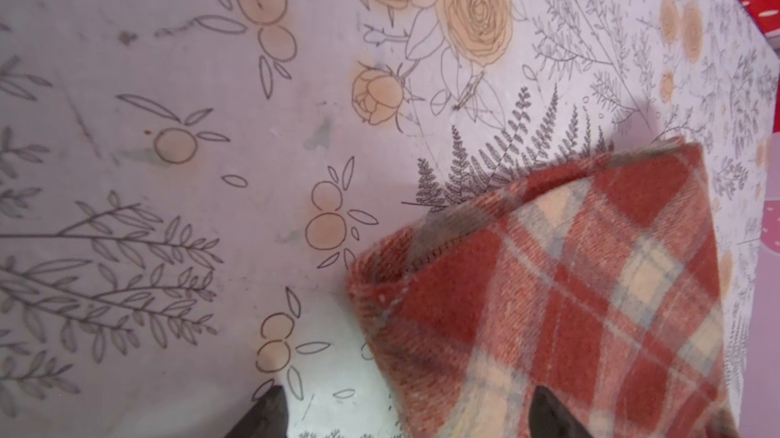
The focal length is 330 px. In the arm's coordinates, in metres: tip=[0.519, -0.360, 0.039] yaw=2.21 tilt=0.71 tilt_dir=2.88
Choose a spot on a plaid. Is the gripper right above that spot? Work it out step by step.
Plaid: pixel (555, 284)
Spot straight below the gripper: (373, 374)
Error right in the image ≈ 0.084 m
Error up in the image ≈ 0.019 m
Image right, in the arm's axes = (cos(yaw), sin(yaw)) = (cos(2.21), sin(2.21)) = (-0.597, 0.803)
Image up, in the arm's axes = (-sin(yaw), cos(yaw)) = (-0.803, -0.597)
Move = error right × image right + error up × image up = 0.084 × (-0.597, 0.803) + 0.019 × (-0.803, -0.597) = (-0.065, 0.056) m
Goal = tip + move = (0.519, -0.360) + (-0.065, 0.056) = (0.454, -0.304) m
Length of the move = √((-0.065)² + 0.056²) = 0.086 m
Lined up (within 0.02 m)? 0.086 ≥ 0.02, so no
